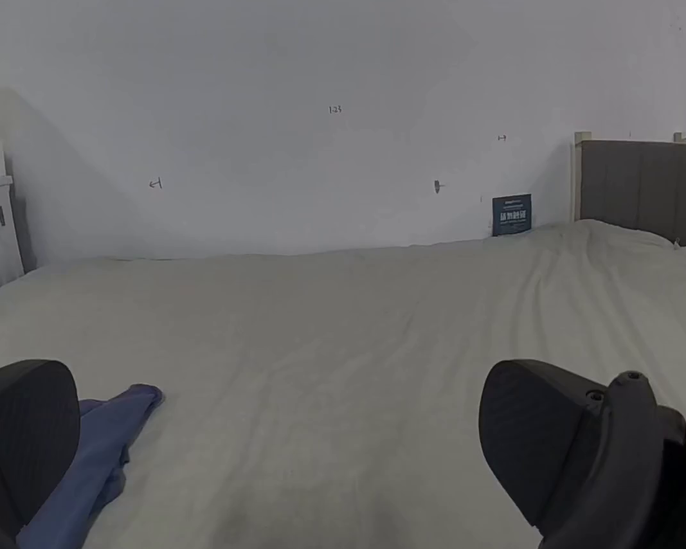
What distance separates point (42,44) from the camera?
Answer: 86.9 centimeters
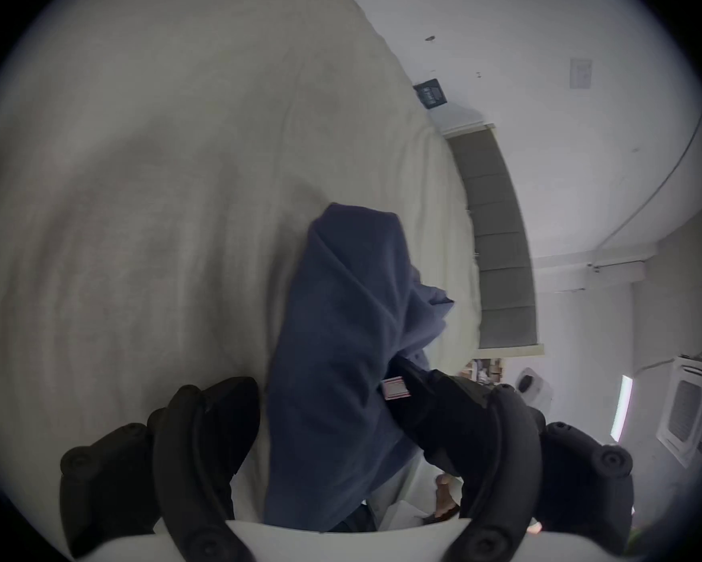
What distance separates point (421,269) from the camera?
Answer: 31.5 centimeters
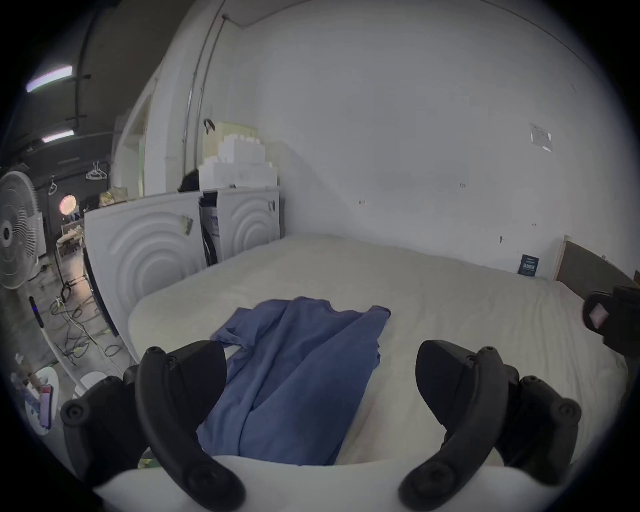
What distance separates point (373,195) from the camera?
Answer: 117.4 centimeters
